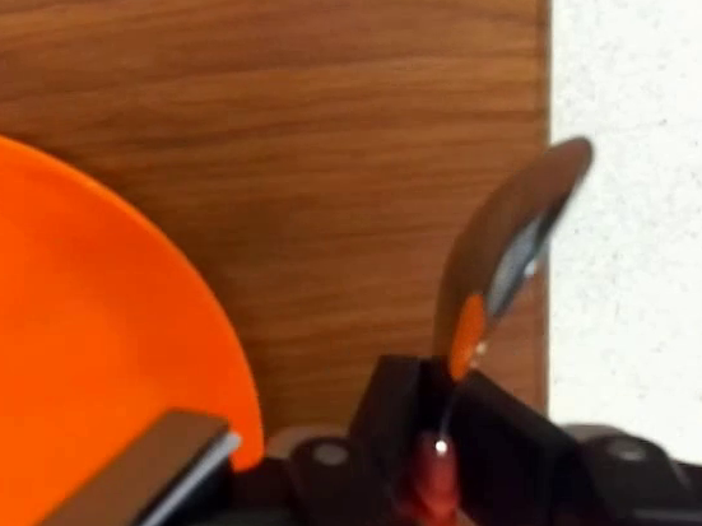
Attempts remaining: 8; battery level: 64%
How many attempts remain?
8 attempts
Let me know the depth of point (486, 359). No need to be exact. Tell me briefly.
Looks like 271 mm.
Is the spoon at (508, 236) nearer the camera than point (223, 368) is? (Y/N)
Y
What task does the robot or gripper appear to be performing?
The gripper appears to be holding and moving a spoon.
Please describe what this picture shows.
A black gripper holds a shiny metal spoon above a wood-grain surface, with a round orange object at the left and a pale speckled surface at the right.
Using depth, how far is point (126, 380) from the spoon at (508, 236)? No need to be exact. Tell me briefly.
About 137 mm apart.
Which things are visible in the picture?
Spoon, black gripper, round orange object, wood-grain surface, pale speckled surface
